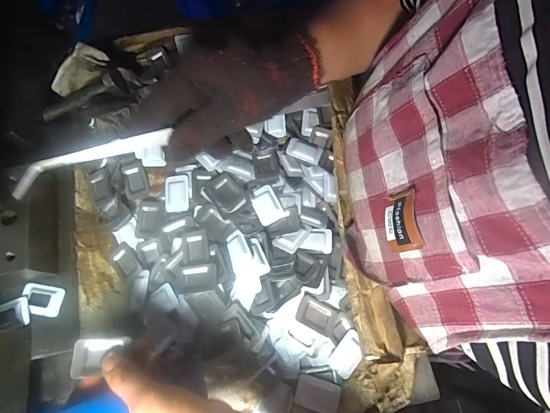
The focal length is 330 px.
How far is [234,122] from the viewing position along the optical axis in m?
0.265

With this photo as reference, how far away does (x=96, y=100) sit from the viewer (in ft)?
1.199

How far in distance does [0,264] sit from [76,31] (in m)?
1.380

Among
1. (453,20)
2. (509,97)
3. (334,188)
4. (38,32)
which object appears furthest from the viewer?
(38,32)

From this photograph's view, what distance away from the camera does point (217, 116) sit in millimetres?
260

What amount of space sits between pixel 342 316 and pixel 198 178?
209 millimetres

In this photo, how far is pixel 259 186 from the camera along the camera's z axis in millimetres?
359

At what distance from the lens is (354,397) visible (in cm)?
30.0

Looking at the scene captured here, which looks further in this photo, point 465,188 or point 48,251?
point 48,251

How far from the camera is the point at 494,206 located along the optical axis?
7.42 inches

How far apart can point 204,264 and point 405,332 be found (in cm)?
19.3

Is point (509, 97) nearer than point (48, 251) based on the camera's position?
Yes

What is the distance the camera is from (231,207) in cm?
33.7

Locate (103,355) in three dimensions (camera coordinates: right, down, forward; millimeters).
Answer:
(-130, 113, 246)

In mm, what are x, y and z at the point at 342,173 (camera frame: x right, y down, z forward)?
(73, -36, 361)

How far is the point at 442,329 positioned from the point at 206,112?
238 millimetres

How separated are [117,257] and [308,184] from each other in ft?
0.715

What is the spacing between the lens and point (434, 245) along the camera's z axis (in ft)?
0.728

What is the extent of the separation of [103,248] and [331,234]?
0.783ft

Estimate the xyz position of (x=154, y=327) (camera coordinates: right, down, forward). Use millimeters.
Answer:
(-112, 112, 304)

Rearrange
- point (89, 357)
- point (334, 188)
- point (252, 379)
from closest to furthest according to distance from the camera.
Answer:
point (89, 357) → point (252, 379) → point (334, 188)

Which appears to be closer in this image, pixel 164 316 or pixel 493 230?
pixel 493 230

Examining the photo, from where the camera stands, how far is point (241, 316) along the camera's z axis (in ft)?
0.998
